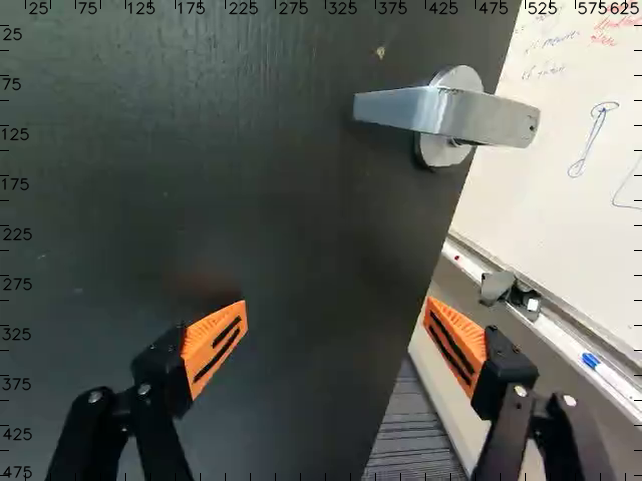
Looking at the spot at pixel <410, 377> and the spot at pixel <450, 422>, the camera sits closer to the spot at pixel <450, 422>.
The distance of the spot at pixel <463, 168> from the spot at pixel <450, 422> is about 1.037 metres.
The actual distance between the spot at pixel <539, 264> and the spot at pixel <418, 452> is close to 0.767 metres.
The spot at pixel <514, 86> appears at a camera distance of 0.649 metres.
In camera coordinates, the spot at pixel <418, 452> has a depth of 0.840 metres.
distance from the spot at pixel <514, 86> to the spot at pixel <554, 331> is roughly 0.646 metres
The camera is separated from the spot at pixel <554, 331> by 0.489 metres.
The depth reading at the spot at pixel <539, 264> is 0.563 metres.
